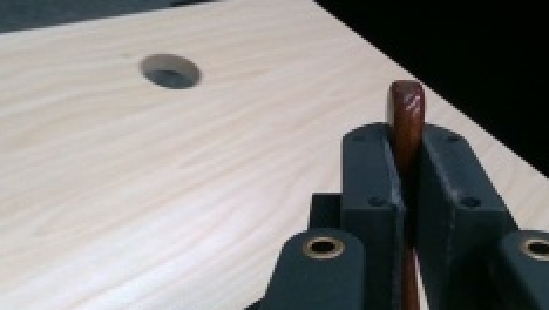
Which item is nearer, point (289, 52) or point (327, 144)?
point (327, 144)

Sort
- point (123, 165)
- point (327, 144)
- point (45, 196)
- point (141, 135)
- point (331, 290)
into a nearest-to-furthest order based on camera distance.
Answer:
point (331, 290) < point (45, 196) < point (123, 165) < point (141, 135) < point (327, 144)

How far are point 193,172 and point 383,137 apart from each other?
0.279 metres

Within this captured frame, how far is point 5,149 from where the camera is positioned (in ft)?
1.131

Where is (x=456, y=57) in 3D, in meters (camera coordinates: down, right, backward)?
(-0.230, 0.429, -1.147)

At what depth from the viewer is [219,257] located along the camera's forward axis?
32.7 centimetres

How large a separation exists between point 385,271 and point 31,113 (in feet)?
1.136

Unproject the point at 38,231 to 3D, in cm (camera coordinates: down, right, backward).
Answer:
(4.2, -13.0, -31.0)

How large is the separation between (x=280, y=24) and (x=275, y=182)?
24.0cm

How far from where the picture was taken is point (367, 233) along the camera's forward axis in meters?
0.078

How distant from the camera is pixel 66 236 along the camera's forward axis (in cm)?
31.2

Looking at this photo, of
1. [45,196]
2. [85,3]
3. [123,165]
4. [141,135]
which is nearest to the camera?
[45,196]

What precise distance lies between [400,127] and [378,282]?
0.033 meters

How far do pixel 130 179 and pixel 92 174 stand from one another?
2.2 centimetres

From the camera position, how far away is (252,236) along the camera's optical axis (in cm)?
34.4

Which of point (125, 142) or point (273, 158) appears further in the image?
point (273, 158)

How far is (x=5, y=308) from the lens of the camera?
275 millimetres

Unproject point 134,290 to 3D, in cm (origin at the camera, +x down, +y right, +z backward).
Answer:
(7.4, -7.5, -29.8)

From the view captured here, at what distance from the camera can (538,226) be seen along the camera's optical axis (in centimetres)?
43.0

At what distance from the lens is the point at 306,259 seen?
0.068 meters

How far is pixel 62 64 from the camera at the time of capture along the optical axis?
0.415m

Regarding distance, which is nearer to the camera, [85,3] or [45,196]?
[45,196]

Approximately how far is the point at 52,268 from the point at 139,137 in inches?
4.54
